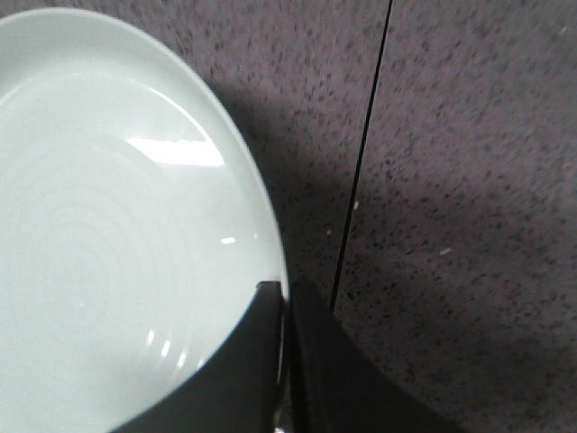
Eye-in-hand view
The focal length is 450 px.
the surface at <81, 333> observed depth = 15.4 cm
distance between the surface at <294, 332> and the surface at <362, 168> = 11.5 cm
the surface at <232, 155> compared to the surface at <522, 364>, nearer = the surface at <232, 155>
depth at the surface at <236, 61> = 21.0 cm
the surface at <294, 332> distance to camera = 9.6 cm
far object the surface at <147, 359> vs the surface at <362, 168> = the surface at <362, 168>
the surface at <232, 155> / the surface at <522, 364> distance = 14.1 cm
